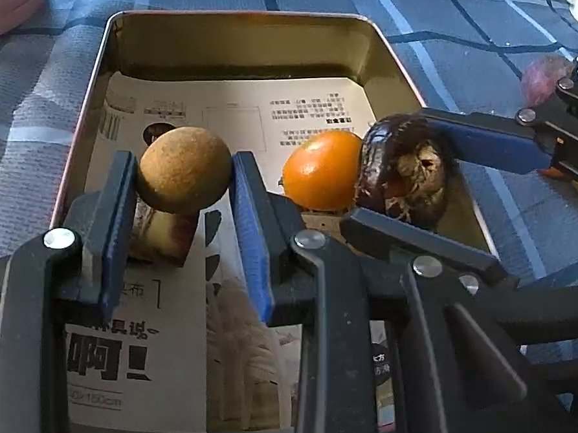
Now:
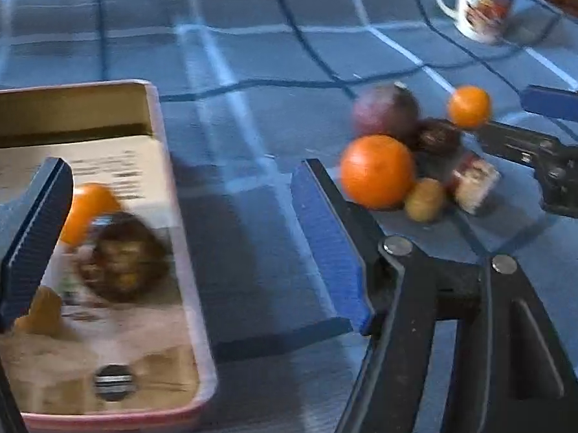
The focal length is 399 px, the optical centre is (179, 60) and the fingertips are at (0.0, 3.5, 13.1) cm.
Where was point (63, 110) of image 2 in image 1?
[261, 41]
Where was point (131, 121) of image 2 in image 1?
[334, 61]
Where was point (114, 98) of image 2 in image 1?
[322, 32]
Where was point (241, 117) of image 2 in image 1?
[427, 68]
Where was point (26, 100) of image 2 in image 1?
[220, 25]
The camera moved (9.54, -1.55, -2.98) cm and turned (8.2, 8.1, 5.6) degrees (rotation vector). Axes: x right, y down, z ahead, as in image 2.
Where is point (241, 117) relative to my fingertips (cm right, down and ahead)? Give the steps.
Same point in image 1: (427, 68)
Lens distortion: too large to triangulate
Estimated depth ≈ 29.2 cm
Right of the camera ≈ 4.7 cm
Down from the camera ≈ 4.2 cm
From the fingertips = (right, down, depth) − fingertips = (4.7, 4.2, 29.2) − (0.0, 3.5, 13.1) = (4.7, 0.7, 16.1) cm
Would the fingertips close on that exact spot? no
